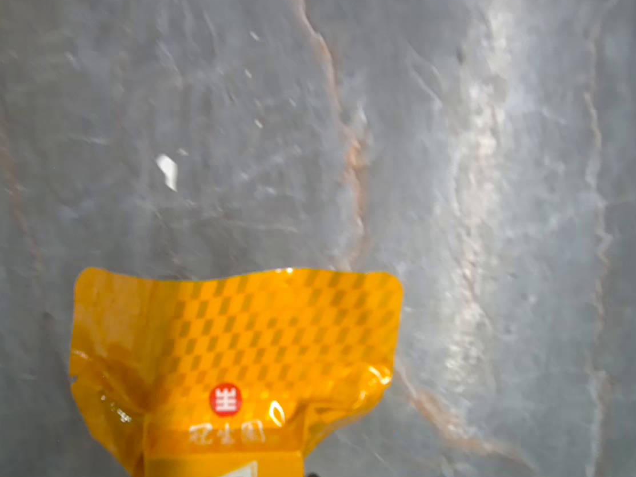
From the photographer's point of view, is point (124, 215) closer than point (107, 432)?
No

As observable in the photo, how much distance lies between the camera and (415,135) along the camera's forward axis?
0.142 metres

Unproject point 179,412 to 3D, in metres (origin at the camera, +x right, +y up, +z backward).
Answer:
(-0.027, -0.032, -0.069)

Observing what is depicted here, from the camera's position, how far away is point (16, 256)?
0.426ft

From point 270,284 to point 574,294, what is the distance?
0.385 feet

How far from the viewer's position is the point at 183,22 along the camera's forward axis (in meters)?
0.135

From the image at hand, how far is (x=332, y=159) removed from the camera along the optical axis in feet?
0.459

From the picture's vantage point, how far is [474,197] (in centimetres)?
14.4

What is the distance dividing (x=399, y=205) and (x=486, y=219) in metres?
0.028

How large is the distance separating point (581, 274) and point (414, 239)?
5.2 centimetres

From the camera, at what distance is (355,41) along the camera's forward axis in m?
0.140

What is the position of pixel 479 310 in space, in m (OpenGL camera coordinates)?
(0.052, -0.024, -0.144)

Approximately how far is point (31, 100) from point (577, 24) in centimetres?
18.5

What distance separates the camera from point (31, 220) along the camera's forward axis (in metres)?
0.130

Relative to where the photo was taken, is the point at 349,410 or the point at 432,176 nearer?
the point at 349,410

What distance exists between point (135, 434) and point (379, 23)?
136mm

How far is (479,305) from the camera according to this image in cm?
14.4

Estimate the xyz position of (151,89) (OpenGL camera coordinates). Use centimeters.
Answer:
(-6.1, 5.1, -13.4)

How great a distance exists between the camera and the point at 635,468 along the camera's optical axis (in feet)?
0.489

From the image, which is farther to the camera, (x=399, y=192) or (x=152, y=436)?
(x=399, y=192)

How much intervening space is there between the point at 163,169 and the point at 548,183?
12.8cm
